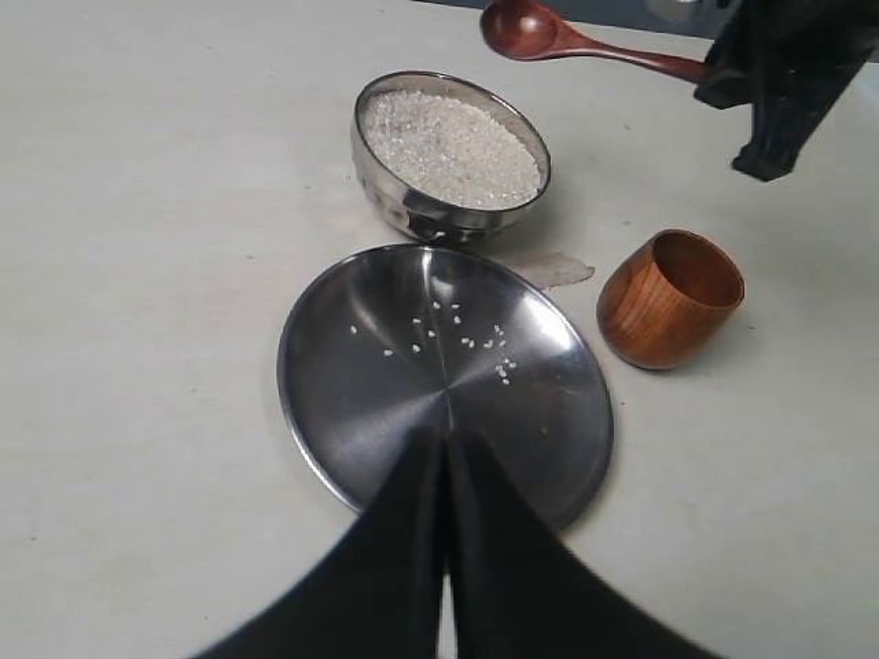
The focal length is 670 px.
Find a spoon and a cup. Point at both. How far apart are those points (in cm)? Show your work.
Spoon: at (523, 30), depth ≈ 38.7 cm
Cup: at (673, 294), depth ≈ 42.1 cm
Gap across the image ≈ 17.8 cm
Depth gap = 42.1 - 38.7 = 3.4 cm
Distance = √(gap across the image² + depth gap²) = √(17.8² + 3.4²) = 18.1 cm
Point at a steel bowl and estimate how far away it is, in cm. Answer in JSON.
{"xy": [431, 220], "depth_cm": 42.2}
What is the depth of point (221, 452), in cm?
33.8
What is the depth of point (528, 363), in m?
0.435
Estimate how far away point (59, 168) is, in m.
0.412
